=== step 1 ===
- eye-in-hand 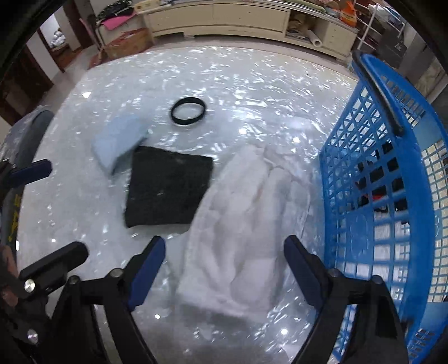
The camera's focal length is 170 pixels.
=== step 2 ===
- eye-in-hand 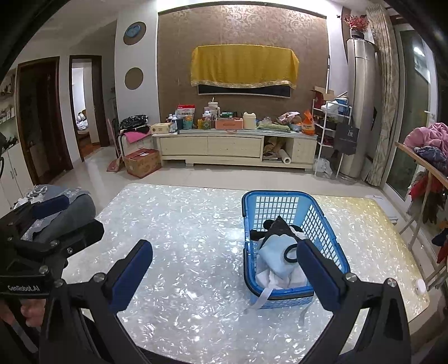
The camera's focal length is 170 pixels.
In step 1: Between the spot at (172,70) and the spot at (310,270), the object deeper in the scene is the spot at (172,70).
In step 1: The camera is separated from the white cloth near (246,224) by 0.138 m.
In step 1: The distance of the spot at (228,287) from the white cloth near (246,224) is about 0.055 m.
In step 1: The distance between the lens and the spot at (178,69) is 0.230 m.
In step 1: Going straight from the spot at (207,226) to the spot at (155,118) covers 0.154 m.
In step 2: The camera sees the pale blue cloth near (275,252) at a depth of 0.320 m.
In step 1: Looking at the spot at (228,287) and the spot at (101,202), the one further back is the spot at (101,202).
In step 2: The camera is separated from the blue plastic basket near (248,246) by 0.271 m.
